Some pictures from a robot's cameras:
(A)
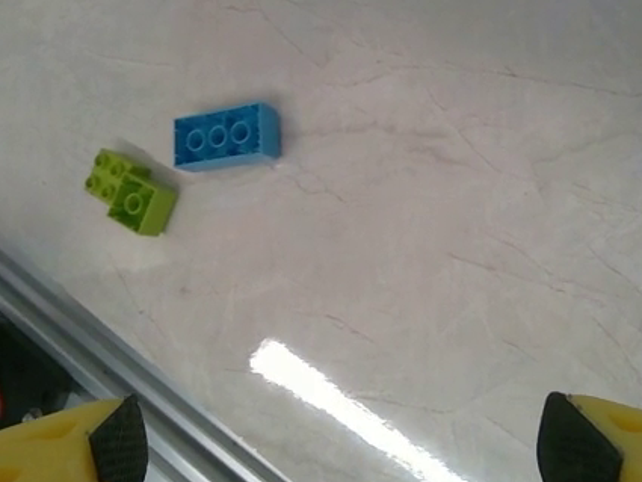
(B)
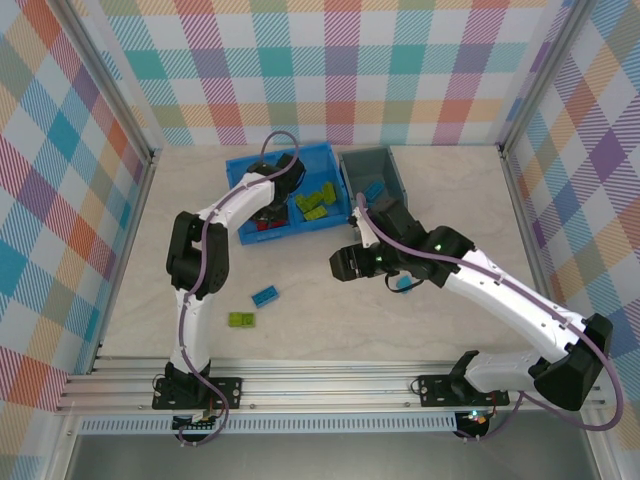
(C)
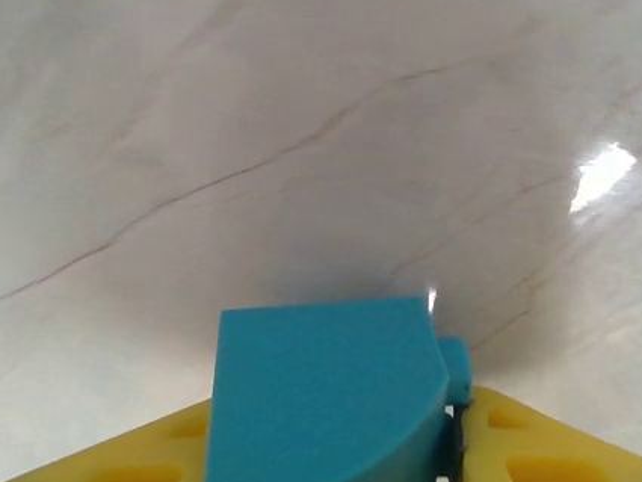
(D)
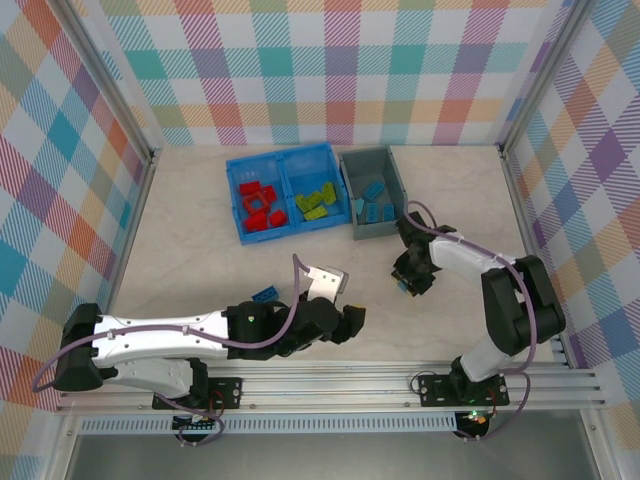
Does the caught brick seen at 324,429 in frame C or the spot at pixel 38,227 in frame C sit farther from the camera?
the spot at pixel 38,227 in frame C

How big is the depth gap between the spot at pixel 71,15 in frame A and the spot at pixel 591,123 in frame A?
around 16.1 centimetres

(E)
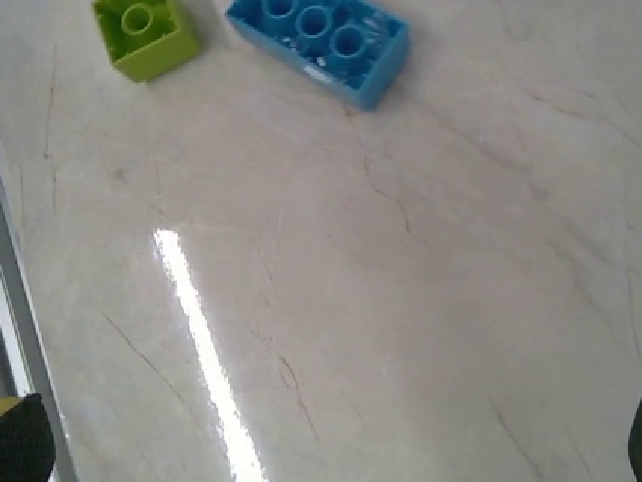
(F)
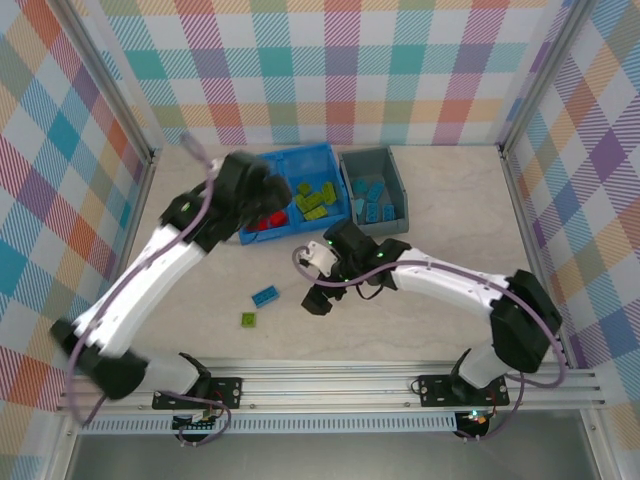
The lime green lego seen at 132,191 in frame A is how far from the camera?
around 38.7 centimetres

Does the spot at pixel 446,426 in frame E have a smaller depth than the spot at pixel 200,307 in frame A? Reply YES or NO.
YES

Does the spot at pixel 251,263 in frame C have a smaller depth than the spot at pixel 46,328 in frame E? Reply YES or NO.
YES

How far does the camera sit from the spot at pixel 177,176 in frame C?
around 8.9 centimetres

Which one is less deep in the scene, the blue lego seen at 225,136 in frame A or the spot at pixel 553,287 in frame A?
the spot at pixel 553,287 in frame A

